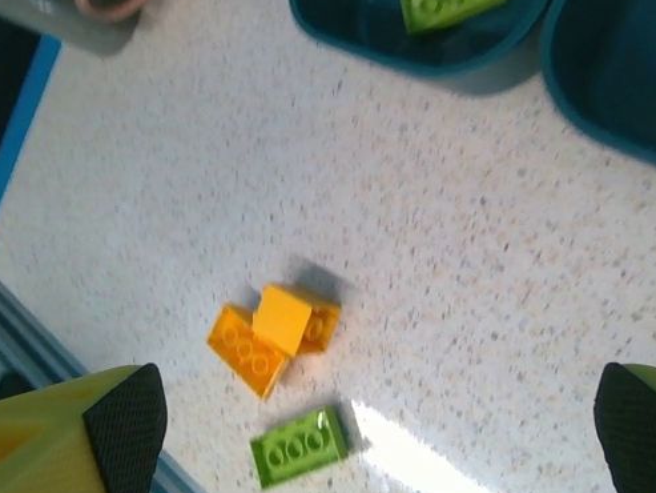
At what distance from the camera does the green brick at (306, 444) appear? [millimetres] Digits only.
311
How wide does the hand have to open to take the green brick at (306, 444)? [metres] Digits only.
0.03
